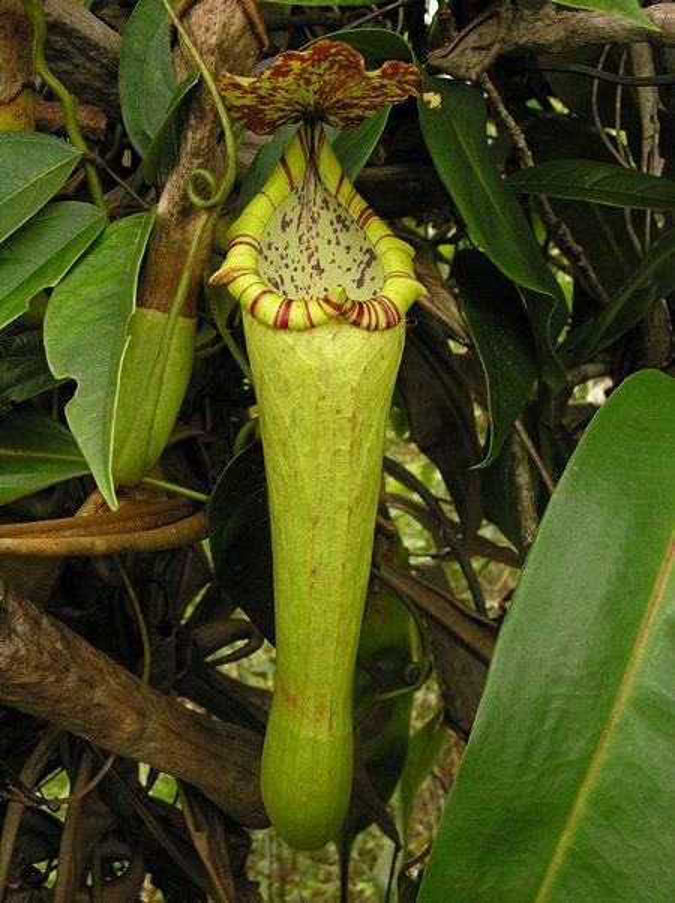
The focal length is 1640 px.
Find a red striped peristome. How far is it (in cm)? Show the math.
Position in the image: (336, 299)
Endpoints: (263, 186), (381, 329)
Apparent span = √((381 − 263)² + (329 − 186)²) = 185 px
Physical span ≈ 5.4 cm
Distance from the camera = focal length × physical span ÷ apparent span = 1640 × 5.4 ÷ 185 = 47.9 cm
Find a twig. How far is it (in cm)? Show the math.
Position in the image: (548, 212)
Endpoints: (485, 74), (605, 305)
Apparent span = √((605 − 485)² + (305 − 74)²) = 260 px
Physical span ≈ 9.2 cm
Distance from the camera = focal length × physical span ÷ apparent span = 1640 × 9.2 ÷ 260 = 58.0 cm
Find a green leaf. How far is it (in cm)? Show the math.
Position in the image: (491, 204)
Endpoints: (431, 78), (563, 378)
Apparent span = √((563 − 431)² + (378 − 78)²) = 328 px
Physical span ≈ 10.2 cm
Distance from the camera = focal length × physical span ÷ apparent span = 1640 × 10.2 ÷ 328 = 51.0 cm
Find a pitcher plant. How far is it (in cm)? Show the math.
Position in the image: (320, 407)
Endpoints: (314, 845), (320, 41)
Apparent span = √((320 − 314)² + (845 − 41)²) = 804 px
Physical span ≈ 23.0 cm
Distance from the camera = focal length × physical span ÷ apparent span = 1640 × 23.0 ÷ 804 = 46.9 cm
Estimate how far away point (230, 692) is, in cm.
64.8
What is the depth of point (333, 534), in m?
0.465
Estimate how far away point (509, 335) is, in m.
0.537
